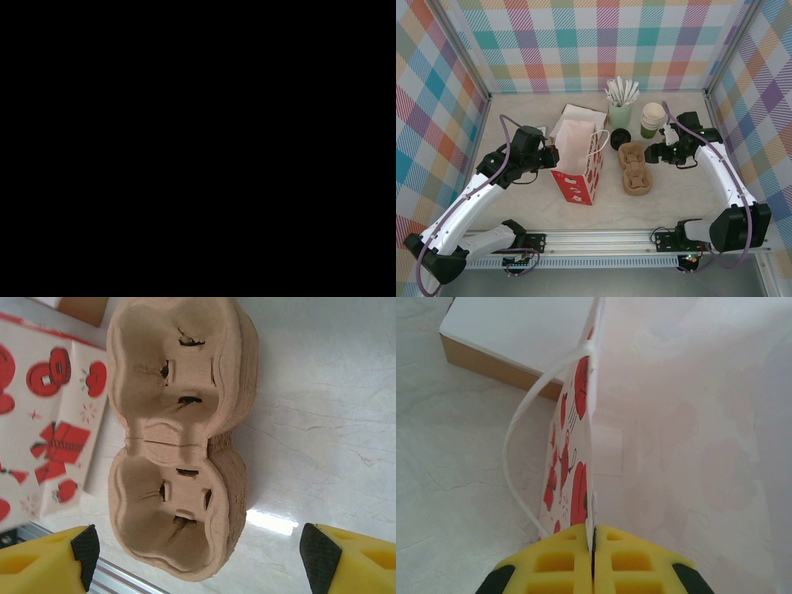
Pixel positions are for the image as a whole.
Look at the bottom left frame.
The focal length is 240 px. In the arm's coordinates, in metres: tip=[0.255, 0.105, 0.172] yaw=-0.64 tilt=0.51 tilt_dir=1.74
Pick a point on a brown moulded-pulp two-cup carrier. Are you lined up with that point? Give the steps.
Brown moulded-pulp two-cup carrier: pixel (180, 439)
Spot straight below the gripper: (260, 462)
Gap right in the image ~ -0.040 m
Gap up in the image ~ 0.031 m
Image right, in the arm's axes = (cos(yaw), sin(yaw)) = (cos(-0.64), sin(-0.64)) = (0.802, -0.597)
Image up, in the arm's axes = (-sin(yaw), cos(yaw)) = (0.597, 0.802)
Move = gap right * image right + gap up * image up = -0.040 * (0.802, -0.597) + 0.031 * (0.597, 0.802) = (-0.014, 0.049) m
Target = tip + move = (0.255, 0.105) + (-0.014, 0.049) = (0.241, 0.154) m
Distance to move = sqrt((-0.014)**2 + 0.049**2) = 0.051 m
Lined up (within 0.02 m)? 0.051 >= 0.02, so no
